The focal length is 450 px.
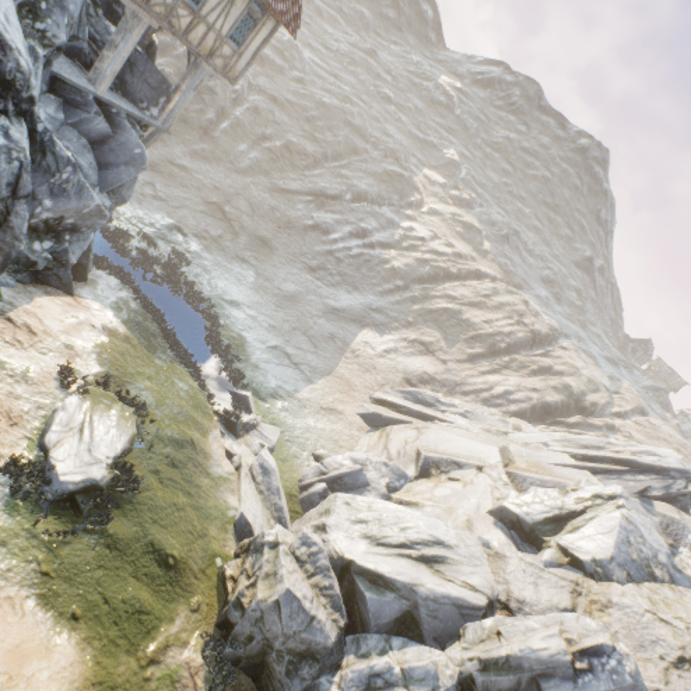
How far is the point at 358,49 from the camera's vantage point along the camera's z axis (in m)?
73.2

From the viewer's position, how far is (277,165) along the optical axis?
40327 millimetres

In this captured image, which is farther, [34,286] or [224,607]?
[34,286]

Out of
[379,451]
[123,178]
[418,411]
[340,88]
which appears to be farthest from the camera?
[340,88]

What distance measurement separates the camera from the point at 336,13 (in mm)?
79189

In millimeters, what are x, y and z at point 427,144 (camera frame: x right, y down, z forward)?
(12170, -30039, 68414)

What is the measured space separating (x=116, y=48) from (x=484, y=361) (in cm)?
3254

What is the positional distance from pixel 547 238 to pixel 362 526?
78575 millimetres

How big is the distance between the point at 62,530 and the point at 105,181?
13001 millimetres

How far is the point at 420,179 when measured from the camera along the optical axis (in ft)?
190

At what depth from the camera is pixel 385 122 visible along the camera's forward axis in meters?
61.9

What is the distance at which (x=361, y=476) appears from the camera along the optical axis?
1953 cm

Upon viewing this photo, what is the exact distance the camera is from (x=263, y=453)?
17.7 metres

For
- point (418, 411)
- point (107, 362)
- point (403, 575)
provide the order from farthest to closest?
point (418, 411) > point (107, 362) > point (403, 575)

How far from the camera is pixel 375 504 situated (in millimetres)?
16840

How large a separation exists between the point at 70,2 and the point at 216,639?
1799 centimetres

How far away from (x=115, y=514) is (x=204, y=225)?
23.0 meters

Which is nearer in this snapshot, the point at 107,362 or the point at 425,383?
the point at 107,362

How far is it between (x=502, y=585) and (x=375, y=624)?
4699 mm

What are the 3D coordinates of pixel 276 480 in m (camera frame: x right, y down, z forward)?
(-2.68, 5.22, 17.03)

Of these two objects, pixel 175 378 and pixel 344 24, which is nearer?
pixel 175 378

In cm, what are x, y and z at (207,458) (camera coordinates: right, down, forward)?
(-486, 398, 1546)

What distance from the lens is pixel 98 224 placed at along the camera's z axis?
52.2 ft
